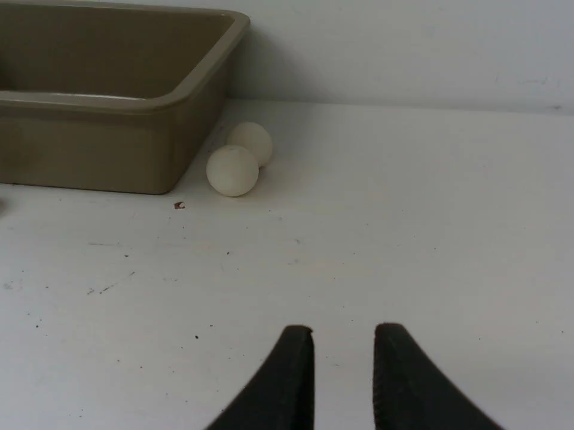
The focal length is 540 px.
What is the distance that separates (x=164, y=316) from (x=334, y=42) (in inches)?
13.54

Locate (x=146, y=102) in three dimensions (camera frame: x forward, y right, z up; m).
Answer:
(0.372, -0.093, 0.075)

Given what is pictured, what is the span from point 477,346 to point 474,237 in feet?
0.336

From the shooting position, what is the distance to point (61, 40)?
57.1cm

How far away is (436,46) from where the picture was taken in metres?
0.539

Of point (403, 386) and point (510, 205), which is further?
point (510, 205)

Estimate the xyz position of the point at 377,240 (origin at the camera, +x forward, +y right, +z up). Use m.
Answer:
(0.386, 0.065, -0.018)

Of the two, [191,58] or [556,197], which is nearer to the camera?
[556,197]

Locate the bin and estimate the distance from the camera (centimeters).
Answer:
(83,143), 40.6 centimeters

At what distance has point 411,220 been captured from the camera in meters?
0.406

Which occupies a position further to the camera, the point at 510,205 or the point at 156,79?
the point at 156,79

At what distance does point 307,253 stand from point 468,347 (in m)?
0.126

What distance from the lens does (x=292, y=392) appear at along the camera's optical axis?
0.283ft

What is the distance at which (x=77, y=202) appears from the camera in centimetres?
43.5

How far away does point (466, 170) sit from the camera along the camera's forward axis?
46.0 cm

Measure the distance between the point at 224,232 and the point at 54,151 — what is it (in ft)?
0.459

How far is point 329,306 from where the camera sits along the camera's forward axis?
0.336 m

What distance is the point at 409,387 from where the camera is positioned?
3.37 inches
